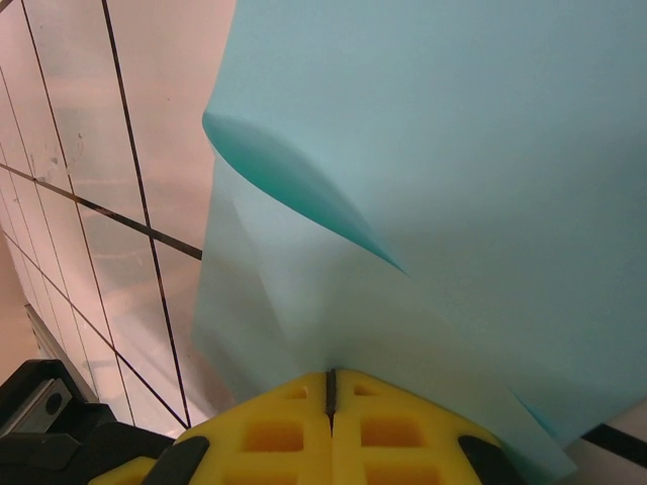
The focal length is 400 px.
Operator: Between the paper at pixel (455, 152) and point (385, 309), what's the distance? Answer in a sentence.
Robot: The estimated distance from point (385, 309) to the paper at pixel (455, 152) is 33 millimeters.
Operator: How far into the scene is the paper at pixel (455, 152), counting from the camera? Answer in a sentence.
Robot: From the lens, the paper at pixel (455, 152) is about 59 millimeters away.
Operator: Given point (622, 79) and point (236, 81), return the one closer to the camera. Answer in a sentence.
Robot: Looking at point (622, 79) and point (236, 81), the camera sits closer to point (622, 79).
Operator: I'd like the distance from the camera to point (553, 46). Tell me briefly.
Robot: Point (553, 46) sits 47 millimeters from the camera.
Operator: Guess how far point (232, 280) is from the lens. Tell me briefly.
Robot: Measured from the camera, point (232, 280) is 119 millimeters away.
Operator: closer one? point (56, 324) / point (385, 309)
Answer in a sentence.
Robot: In this photo, of point (56, 324) and point (385, 309), the one closer to the camera is point (385, 309).
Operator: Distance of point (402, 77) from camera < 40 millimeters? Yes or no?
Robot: no
